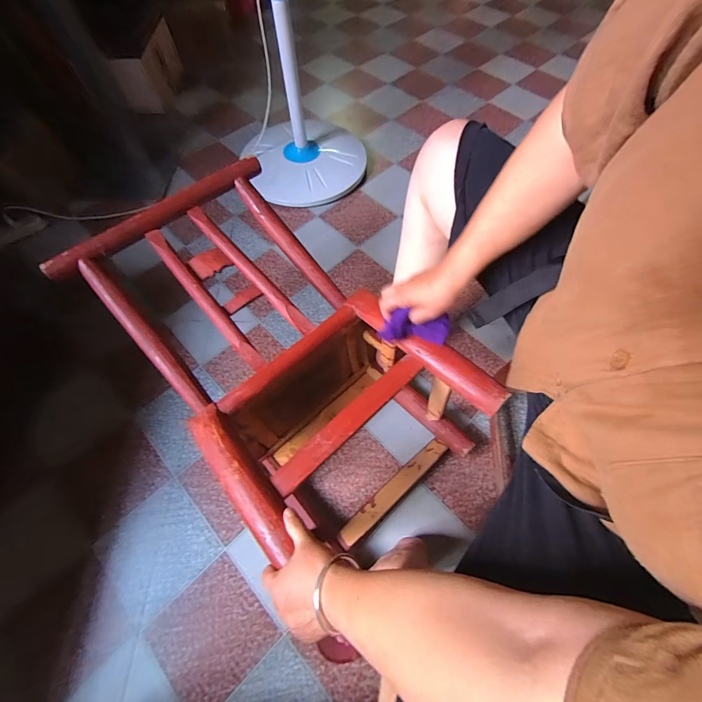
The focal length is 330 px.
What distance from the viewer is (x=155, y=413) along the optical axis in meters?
0.773

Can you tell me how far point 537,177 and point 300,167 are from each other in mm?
948

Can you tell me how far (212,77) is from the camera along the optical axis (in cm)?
151.9

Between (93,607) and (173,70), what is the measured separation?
6.194ft

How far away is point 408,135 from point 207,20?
1.012 metres

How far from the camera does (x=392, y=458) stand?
735 mm

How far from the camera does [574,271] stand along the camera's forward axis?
0.794 ft

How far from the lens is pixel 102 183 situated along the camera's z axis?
3.797ft

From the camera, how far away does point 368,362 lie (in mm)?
773

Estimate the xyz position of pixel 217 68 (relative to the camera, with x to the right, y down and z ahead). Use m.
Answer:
(-0.616, -1.298, 1.514)

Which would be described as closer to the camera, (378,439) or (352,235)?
(378,439)

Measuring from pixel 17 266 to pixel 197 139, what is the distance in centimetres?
74.9

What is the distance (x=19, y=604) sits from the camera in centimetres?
59.4

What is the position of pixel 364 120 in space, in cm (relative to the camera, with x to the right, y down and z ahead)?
(5.3, -91.1, 129.9)

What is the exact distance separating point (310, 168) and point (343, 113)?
40.7 centimetres

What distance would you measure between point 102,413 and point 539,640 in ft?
2.918

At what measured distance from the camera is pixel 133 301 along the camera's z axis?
88.6 cm

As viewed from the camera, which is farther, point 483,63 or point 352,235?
point 483,63

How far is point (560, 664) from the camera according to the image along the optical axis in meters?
0.159

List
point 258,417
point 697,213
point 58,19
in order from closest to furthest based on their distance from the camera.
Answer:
point 697,213, point 258,417, point 58,19

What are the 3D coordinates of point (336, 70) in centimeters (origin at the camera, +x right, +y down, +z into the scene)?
(-6.3, -123.4, 144.9)

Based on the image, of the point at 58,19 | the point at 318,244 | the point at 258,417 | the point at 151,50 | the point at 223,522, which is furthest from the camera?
the point at 151,50
